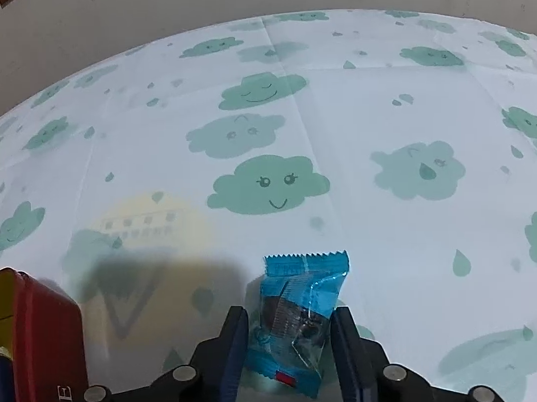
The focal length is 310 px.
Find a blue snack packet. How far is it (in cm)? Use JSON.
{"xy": [301, 287], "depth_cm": 11.4}
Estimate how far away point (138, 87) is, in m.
0.24
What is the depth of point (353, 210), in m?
0.16
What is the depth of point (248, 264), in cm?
14.9
